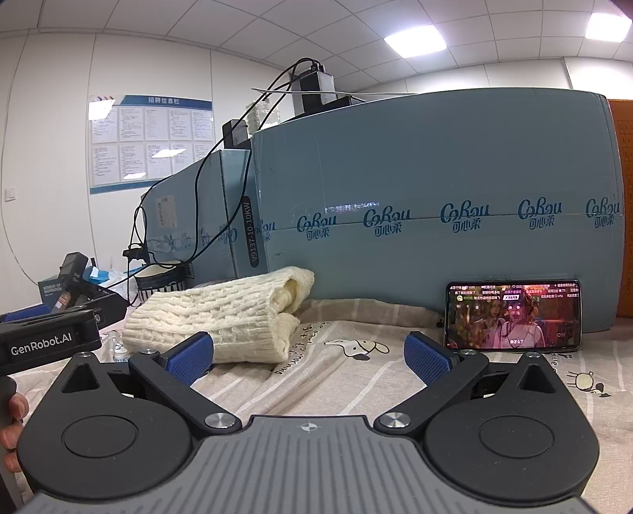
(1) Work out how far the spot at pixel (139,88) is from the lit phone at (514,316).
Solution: Best guess: 113.1 inches.
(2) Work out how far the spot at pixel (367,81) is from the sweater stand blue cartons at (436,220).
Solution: Best guess: 161.2 inches.
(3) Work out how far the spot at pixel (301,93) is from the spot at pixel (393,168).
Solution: Best guess: 7.6 inches.
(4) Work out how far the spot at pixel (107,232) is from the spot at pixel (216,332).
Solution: Best guess: 90.6 inches.
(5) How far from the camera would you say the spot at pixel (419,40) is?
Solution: Around 93.1 inches.
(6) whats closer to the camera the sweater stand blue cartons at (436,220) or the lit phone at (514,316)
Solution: The closer one is the lit phone.
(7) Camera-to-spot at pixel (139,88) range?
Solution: About 76.1 inches from the camera.
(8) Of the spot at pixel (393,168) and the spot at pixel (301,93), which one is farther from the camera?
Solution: The spot at pixel (301,93) is further.
